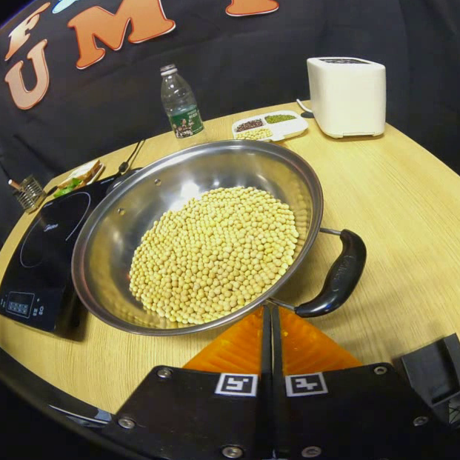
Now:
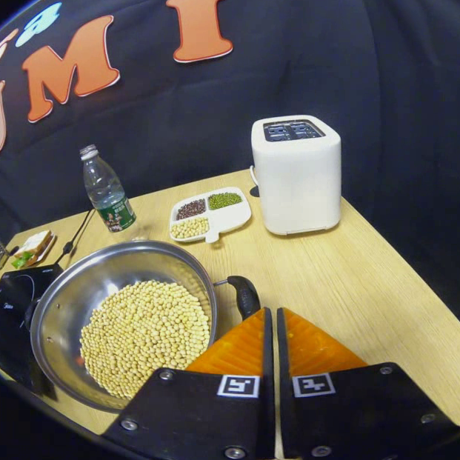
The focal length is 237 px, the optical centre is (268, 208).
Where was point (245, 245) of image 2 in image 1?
[305, 147]
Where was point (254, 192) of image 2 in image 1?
[305, 114]
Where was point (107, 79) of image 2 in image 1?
[162, 28]
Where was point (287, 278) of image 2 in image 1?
[347, 165]
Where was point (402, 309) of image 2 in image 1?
[442, 188]
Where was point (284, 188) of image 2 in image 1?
[339, 100]
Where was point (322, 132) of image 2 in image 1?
[368, 63]
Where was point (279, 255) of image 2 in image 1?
[338, 152]
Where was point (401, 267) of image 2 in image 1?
[436, 164]
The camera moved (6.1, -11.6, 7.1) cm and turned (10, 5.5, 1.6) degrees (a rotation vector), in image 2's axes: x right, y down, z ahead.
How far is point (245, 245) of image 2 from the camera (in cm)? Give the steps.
Same point in image 1: (305, 147)
Lens distortion: too large to triangulate
Estimated depth ≈ 35.4 cm
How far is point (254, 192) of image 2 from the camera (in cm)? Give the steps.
Same point in image 1: (305, 114)
Lens distortion: too large to triangulate
Estimated depth ≈ 49.2 cm
